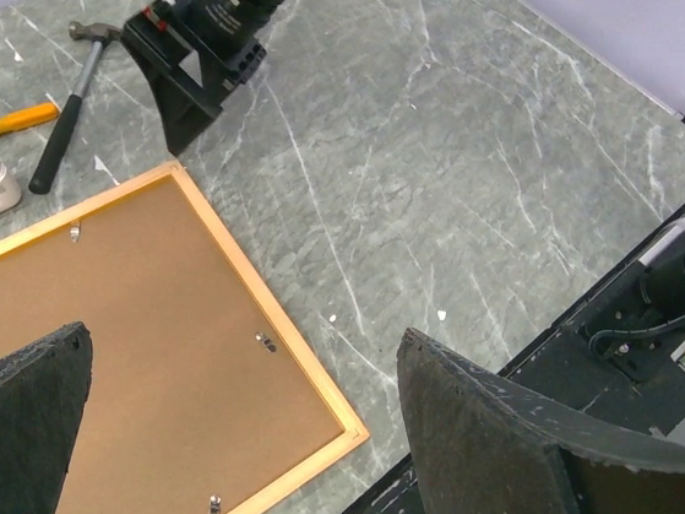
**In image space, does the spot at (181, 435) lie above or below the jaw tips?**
below

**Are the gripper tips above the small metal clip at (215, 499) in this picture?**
yes

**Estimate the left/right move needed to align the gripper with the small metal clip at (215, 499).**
3.5 cm to the left

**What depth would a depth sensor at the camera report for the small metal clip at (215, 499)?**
42.0 cm

